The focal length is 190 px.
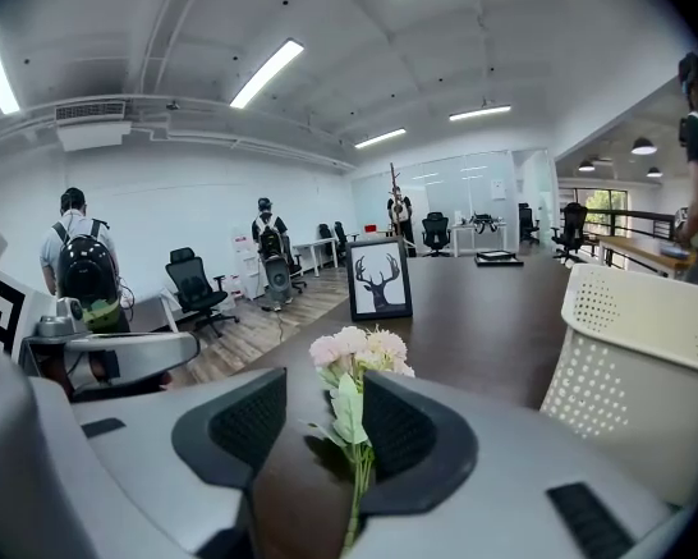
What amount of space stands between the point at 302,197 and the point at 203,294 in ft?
10.739

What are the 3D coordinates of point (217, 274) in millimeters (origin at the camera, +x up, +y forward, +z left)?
(87, 2881, 2243)

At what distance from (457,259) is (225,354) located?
2.110m

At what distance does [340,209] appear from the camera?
221.26 inches

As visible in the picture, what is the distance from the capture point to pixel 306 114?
3600mm

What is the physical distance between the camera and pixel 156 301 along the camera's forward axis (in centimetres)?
209.6

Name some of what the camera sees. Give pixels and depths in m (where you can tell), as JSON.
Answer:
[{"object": "thin stem", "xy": [356, 466]}, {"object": "blooms", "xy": [359, 344], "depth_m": 0.241}]

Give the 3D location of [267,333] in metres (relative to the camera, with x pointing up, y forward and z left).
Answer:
(-0.622, 2.050, 0.921)

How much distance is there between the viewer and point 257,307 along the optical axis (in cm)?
284.8

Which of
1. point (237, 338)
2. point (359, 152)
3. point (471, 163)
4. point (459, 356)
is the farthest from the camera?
point (359, 152)

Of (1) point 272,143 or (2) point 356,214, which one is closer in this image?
(1) point 272,143

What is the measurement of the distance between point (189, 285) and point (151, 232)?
3.646 ft

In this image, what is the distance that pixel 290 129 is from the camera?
12.036 feet

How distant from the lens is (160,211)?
2.055m

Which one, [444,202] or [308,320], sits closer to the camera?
[308,320]

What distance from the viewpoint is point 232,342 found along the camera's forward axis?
74.32 inches

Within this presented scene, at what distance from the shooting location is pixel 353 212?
594.2cm

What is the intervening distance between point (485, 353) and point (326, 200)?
5465 millimetres
